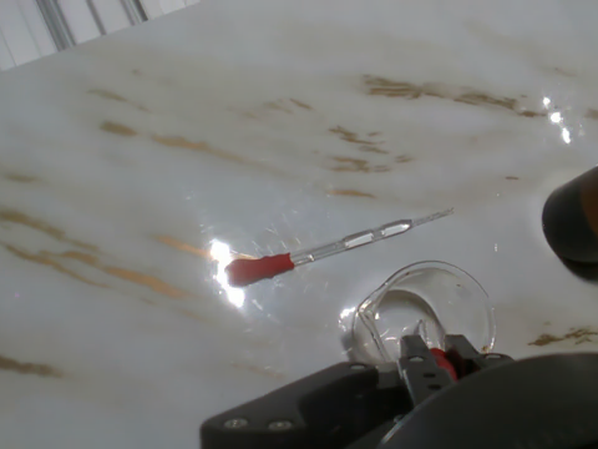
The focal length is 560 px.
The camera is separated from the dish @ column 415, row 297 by 322 millimeters.
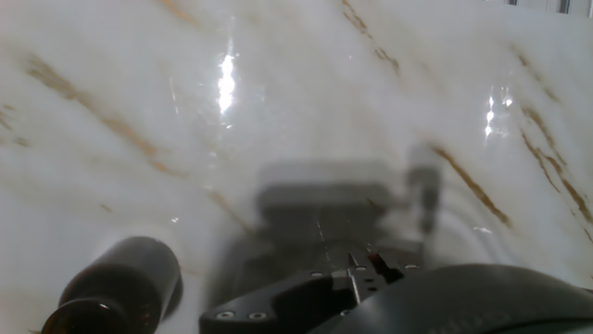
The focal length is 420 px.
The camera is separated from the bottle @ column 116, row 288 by 222 millimeters.
